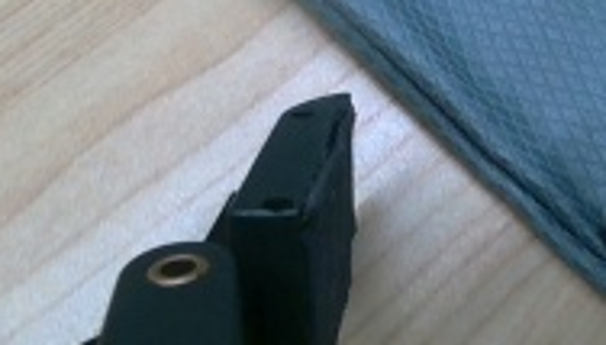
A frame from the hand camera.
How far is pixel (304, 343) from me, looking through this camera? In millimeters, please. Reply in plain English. 75 mm or so.
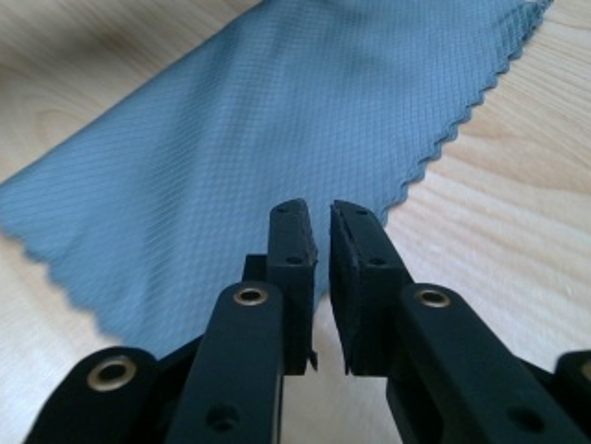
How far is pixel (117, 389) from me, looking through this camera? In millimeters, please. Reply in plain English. 54 mm or so.
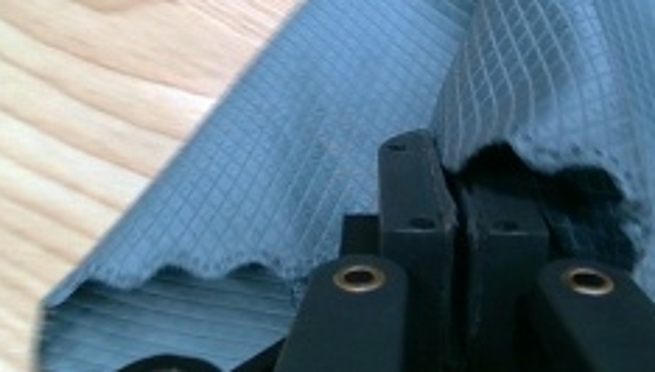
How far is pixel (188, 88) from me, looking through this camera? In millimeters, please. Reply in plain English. 146 mm or so.
